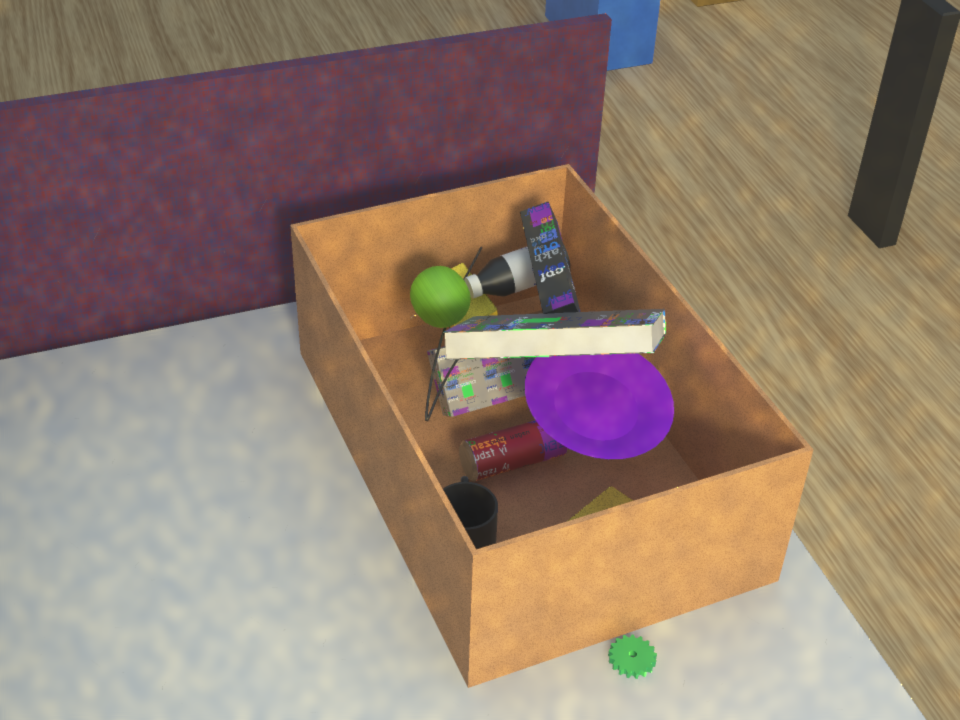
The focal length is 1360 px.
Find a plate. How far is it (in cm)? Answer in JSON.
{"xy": [600, 403], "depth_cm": 163.7}
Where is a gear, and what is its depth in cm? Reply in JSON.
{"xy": [628, 662], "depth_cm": 151.0}
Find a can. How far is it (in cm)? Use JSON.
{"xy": [508, 450], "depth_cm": 169.9}
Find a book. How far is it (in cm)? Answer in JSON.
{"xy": [557, 334], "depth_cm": 152.2}
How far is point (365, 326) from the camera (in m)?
1.908
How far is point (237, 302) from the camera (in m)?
1.989
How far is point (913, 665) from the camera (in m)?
2.283
